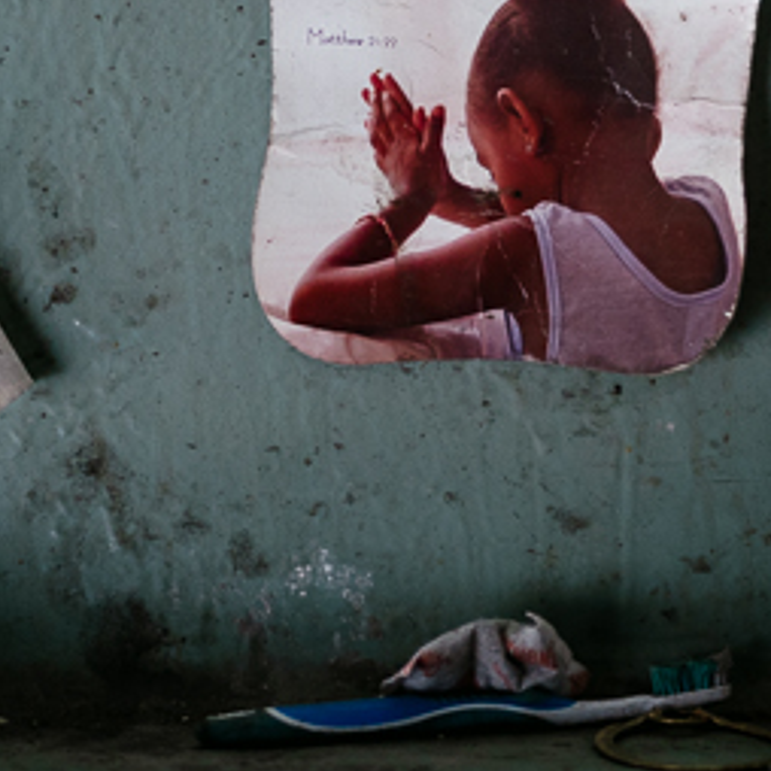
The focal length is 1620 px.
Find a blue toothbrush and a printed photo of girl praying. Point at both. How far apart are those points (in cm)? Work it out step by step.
Blue toothbrush: at (468, 711), depth: about 55.8 cm
Printed photo of girl praying: at (541, 195), depth: about 59.8 cm
Offset in the image plane: about 18.1 cm
Depth offset = 59.8 - 55.8 = 4.0 cm
Total distance = sqrt(offset in the image plane^2 + depth offset^2) = sqrt(18.1^2 + 4.0^2) = 18.5 cm
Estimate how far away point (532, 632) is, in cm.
57.1
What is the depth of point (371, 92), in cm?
59.6
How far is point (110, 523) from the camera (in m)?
0.60
